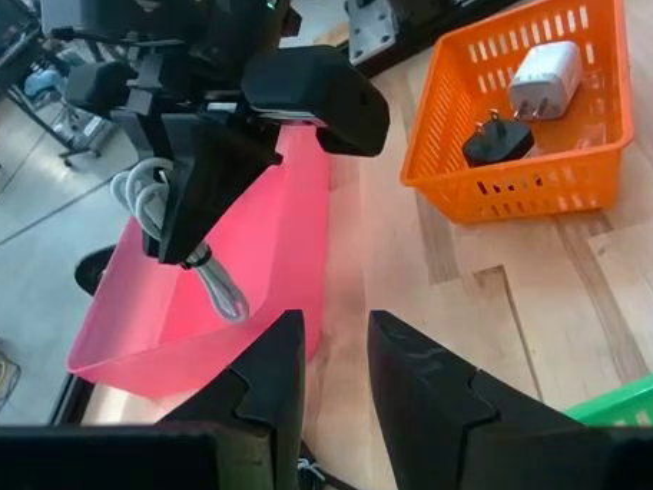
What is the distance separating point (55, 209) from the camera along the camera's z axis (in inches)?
136.73

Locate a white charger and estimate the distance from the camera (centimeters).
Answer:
(544, 76), 29.5 centimeters

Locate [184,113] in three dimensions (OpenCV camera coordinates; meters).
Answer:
(-0.064, -0.059, 0.204)

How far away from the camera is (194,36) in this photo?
0.197 m

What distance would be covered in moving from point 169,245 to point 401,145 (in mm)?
233

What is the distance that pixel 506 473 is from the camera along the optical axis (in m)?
0.050

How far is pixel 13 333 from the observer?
2569mm

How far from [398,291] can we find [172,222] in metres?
0.149

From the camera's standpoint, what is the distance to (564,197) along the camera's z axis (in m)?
0.255

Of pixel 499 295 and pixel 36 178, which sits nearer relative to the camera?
pixel 499 295

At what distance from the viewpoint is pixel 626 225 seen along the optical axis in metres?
0.249

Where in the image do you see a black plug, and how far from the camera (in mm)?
(491,138), 279 mm

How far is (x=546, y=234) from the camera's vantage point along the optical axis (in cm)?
27.0

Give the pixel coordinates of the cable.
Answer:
[208, 274]

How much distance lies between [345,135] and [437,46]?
19.8 cm

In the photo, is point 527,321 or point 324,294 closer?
point 527,321

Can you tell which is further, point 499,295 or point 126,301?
point 126,301

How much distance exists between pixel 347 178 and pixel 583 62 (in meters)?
0.185

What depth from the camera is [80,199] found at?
10.913ft

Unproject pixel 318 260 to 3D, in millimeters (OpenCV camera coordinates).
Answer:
(-6, 11, 336)
